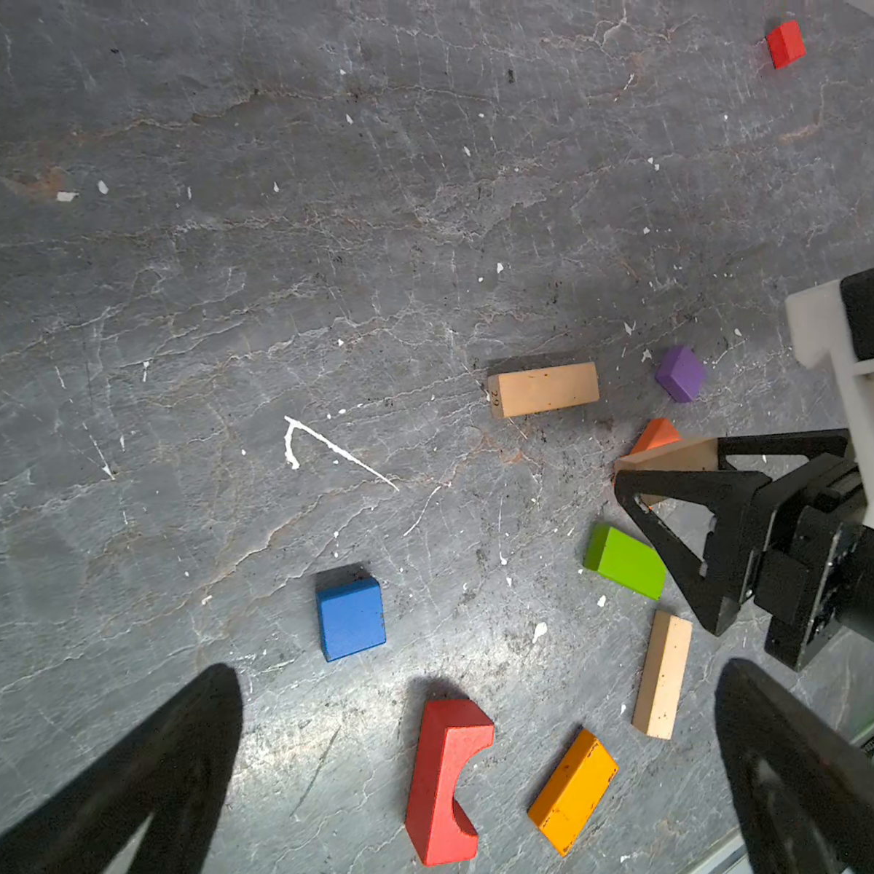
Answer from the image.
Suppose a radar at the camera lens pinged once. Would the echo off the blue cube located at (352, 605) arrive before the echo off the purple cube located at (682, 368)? yes
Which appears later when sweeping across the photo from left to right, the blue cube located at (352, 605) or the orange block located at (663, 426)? the orange block
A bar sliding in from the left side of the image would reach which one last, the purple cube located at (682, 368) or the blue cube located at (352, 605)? the purple cube
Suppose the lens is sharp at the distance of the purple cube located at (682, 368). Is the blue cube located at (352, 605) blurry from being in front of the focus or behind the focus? in front of the focus
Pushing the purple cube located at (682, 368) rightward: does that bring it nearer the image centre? no
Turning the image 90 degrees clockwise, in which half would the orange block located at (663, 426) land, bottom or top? bottom
